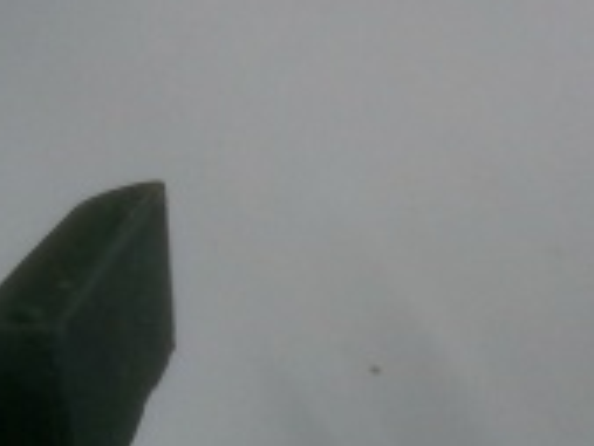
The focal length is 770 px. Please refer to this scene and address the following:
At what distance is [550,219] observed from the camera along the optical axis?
8.83 inches

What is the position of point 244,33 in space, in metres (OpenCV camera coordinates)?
(-0.019, -0.070, 0.278)

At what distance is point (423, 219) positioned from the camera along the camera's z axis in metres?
0.226

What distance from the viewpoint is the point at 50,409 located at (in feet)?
0.234

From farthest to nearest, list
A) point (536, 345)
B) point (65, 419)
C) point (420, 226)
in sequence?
point (420, 226), point (536, 345), point (65, 419)

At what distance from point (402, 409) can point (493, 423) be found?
0.90 inches

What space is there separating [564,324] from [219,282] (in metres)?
0.095

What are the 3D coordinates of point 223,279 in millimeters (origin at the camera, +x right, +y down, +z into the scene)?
(-20, 16, 218)

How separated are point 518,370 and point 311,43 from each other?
0.138 metres

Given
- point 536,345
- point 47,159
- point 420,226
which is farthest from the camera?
point 47,159

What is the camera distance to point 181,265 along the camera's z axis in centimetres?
22.1

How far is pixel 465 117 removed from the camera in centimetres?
24.9

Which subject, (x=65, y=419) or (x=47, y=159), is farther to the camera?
(x=47, y=159)

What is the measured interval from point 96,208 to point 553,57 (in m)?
0.214

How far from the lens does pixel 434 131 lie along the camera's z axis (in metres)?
0.246

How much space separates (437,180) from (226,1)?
0.113 m

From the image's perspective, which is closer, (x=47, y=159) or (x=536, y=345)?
(x=536, y=345)

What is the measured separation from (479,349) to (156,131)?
0.124 m

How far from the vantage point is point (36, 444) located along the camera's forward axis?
7.2 cm

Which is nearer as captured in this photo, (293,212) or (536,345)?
(536,345)

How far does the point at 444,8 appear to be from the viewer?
282 millimetres

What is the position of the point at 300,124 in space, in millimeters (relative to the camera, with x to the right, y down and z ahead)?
(2, -33, 251)

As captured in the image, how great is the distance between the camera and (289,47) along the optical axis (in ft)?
0.895
